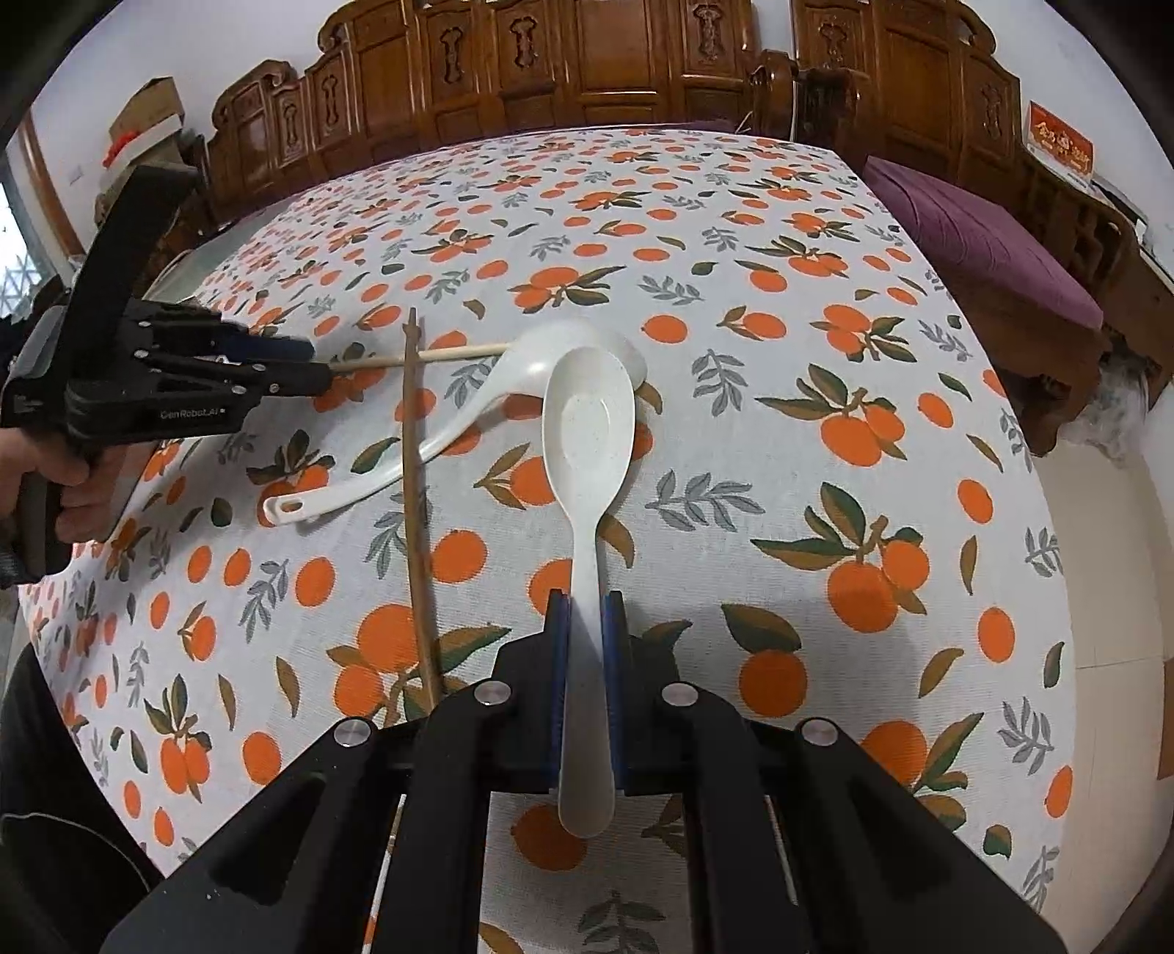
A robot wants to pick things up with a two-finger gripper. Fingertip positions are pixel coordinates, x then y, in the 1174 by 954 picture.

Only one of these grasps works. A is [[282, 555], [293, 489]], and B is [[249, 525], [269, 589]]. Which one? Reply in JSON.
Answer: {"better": "A", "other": "misses"}

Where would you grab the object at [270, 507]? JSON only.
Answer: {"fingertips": [[291, 470], [321, 567]]}

